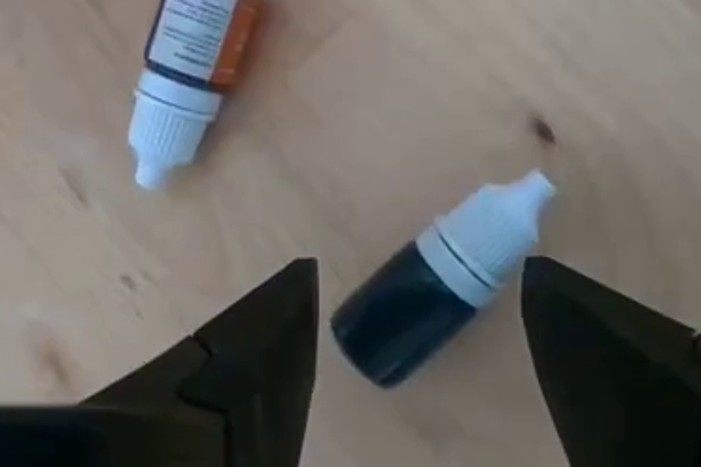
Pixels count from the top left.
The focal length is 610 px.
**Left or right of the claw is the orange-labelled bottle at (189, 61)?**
Left.

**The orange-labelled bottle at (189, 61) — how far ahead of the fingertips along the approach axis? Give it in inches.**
Approx. 1.2 inches.

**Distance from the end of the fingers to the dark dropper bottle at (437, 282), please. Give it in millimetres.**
Approx. 3 millimetres.

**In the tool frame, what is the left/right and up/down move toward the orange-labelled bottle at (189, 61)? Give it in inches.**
Left 1.8 inches, then up 1.3 inches.

